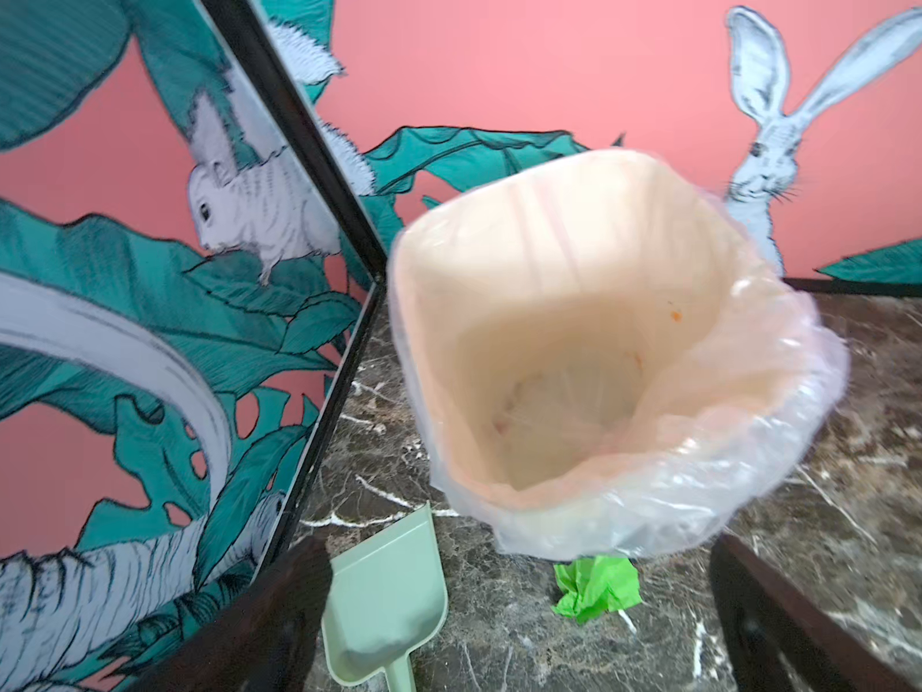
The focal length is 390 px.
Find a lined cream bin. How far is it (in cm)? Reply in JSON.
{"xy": [571, 359], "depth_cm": 49.5}
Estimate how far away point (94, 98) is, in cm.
28.9
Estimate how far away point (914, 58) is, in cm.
34.0
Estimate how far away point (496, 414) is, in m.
0.478
